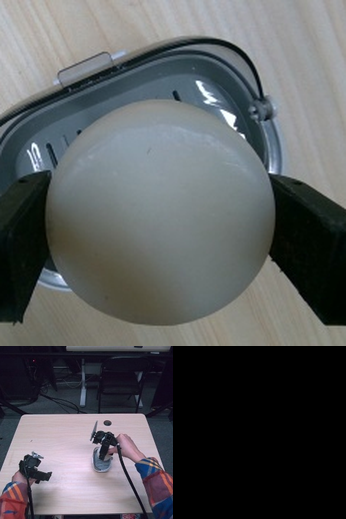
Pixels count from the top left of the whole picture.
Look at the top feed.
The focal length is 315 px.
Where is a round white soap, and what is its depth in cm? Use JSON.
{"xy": [162, 212], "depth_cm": 7.9}
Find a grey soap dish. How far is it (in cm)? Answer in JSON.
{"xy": [17, 149], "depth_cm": 14.9}
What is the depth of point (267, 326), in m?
0.211
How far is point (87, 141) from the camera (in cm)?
7.9
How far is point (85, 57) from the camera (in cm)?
16.9
